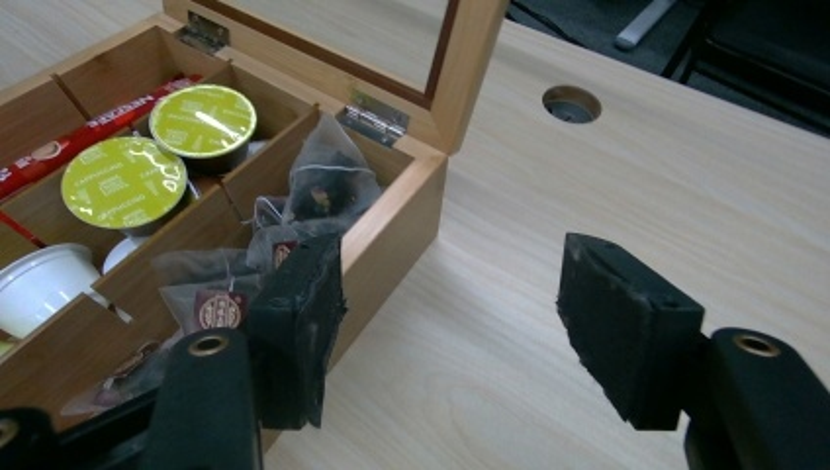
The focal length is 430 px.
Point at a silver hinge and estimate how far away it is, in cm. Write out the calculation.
Position in the image: (367, 116)
Endpoints: (365, 136), (382, 103)
Apparent span = √((382 − 365)² + (136 − 103)²) = 37 px
Actual span ≈ 2.0 cm
Distance from the camera = focal length × actual span / apparent span = 430 × 2.0 / 37 = 23.2 cm
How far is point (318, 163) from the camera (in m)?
0.21
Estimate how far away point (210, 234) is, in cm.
21.1
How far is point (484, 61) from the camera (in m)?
0.20
